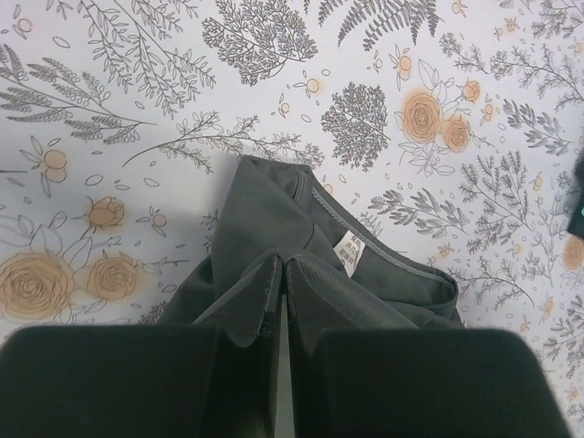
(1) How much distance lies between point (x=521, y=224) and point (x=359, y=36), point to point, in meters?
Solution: approx. 0.243m
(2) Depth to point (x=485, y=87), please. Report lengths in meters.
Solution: approx. 0.303m
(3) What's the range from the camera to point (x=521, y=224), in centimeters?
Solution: approx. 34.7cm
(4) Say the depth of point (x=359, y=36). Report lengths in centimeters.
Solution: approx. 25.1cm
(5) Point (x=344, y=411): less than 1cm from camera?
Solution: no
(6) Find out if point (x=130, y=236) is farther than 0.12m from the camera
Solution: yes
